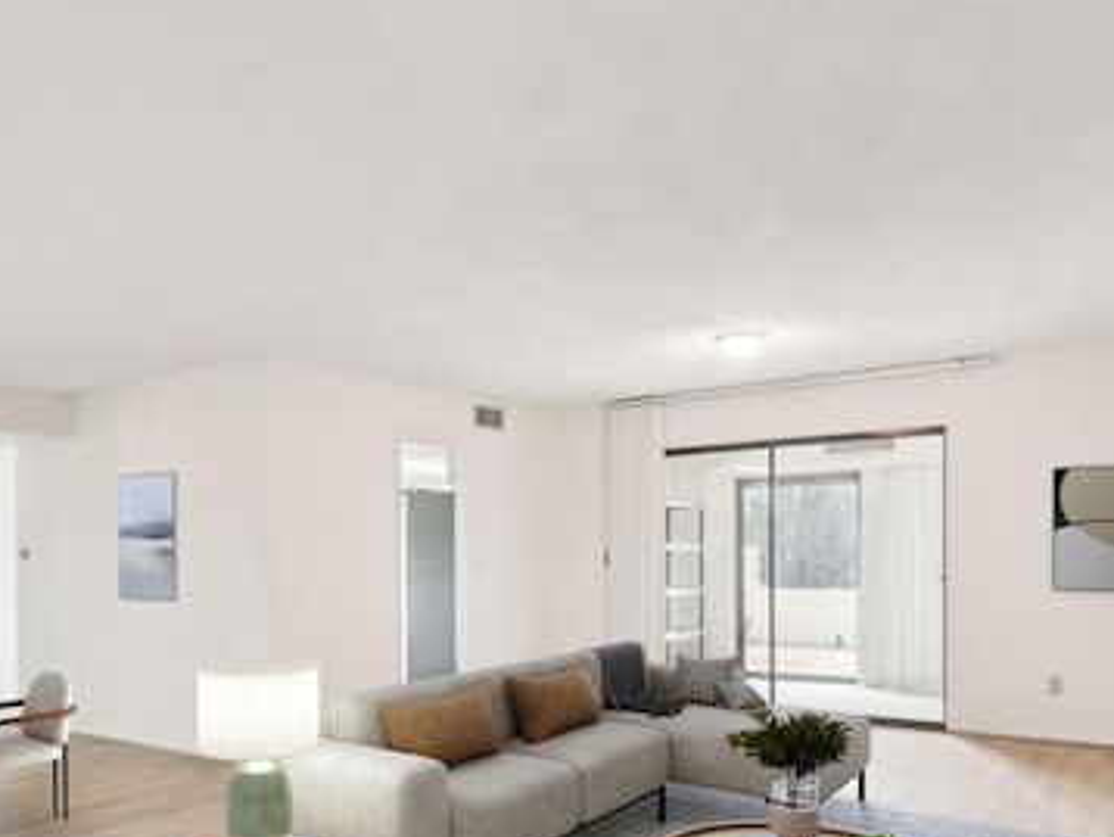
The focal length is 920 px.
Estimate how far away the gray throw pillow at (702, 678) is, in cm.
520.7
